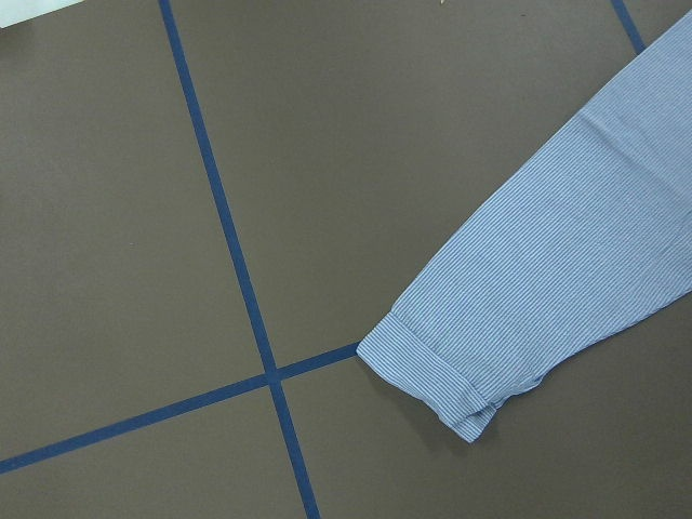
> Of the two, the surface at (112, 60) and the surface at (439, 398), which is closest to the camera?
The surface at (439, 398).
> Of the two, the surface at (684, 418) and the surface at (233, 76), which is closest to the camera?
The surface at (684, 418).
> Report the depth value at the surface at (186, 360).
42.2cm.
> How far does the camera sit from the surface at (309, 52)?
46.9cm.
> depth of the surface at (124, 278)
43.7cm.
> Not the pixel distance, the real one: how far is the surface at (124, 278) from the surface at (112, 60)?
21.2cm.
